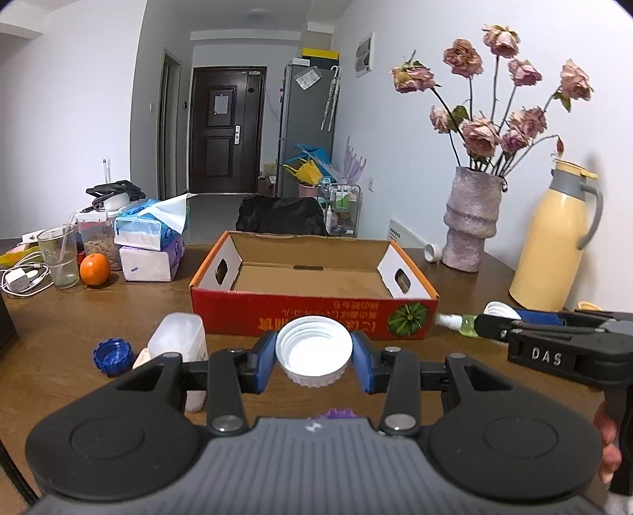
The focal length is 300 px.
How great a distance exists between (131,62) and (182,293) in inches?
106.28

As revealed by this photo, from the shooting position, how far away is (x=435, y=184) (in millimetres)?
1237

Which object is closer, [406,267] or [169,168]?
[406,267]

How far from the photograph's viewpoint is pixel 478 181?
0.563 m

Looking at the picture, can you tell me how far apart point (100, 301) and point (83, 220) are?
0.174 meters

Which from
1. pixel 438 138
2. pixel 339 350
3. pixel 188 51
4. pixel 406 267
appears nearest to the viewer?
pixel 339 350

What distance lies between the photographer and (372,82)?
185.6cm

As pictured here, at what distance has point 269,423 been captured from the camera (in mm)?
60

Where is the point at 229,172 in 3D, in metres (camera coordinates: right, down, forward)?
(-1.383, -1.473, 4.499)

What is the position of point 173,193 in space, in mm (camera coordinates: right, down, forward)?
(-1936, -970, 3669)

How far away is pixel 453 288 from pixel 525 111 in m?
0.402

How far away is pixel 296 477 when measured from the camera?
4.4cm

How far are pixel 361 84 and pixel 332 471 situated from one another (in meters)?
2.529

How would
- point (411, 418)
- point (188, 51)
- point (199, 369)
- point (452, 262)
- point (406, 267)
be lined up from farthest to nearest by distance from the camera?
1. point (188, 51)
2. point (452, 262)
3. point (406, 267)
4. point (199, 369)
5. point (411, 418)

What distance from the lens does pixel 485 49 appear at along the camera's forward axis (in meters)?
0.749

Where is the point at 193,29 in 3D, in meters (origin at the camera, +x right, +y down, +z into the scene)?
(-1.830, -3.525, 3.144)

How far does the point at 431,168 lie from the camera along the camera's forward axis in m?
1.255

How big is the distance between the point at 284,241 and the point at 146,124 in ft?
9.554

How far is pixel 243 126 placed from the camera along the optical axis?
4.248m

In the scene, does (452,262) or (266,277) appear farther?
(452,262)

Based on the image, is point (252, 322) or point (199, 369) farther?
point (252, 322)

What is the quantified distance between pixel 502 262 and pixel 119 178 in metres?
2.906

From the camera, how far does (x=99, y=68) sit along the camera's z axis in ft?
5.657
